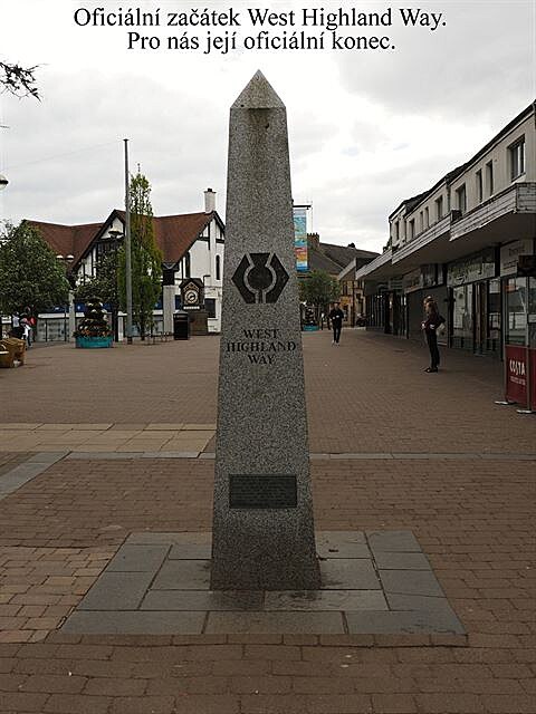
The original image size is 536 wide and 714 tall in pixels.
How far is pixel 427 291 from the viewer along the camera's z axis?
38562mm

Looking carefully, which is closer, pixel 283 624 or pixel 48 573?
pixel 283 624

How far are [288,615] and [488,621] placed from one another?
1.04 m

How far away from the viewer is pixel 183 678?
11.8ft

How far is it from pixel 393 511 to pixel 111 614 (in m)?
2.87

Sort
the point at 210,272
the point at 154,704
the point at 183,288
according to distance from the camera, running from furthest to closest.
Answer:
1. the point at 210,272
2. the point at 183,288
3. the point at 154,704

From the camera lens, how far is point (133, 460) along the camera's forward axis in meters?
8.87

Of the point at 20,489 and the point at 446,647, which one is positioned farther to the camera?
the point at 20,489

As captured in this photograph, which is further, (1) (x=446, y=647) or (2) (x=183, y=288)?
(2) (x=183, y=288)

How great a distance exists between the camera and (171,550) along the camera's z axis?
17.7 ft

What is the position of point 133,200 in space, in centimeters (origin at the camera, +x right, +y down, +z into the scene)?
(-745, -869, 4525)

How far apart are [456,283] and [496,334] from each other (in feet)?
21.8

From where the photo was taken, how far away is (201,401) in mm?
14742

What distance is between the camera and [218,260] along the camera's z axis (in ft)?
238

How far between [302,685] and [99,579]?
5.70 ft

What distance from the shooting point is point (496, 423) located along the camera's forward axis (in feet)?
38.0

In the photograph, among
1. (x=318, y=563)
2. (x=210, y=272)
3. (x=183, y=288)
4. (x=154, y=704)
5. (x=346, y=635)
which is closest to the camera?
(x=154, y=704)

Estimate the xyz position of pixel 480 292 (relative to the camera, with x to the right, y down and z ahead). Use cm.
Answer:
(727, -219, 2791)

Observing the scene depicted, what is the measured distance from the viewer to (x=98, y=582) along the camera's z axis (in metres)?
4.79

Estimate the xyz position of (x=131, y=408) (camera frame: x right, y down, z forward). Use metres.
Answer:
(-2.29, 0.87, 13.65)

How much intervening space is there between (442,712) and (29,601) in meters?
2.41

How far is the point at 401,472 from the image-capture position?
810 cm

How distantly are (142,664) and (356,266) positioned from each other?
157 ft
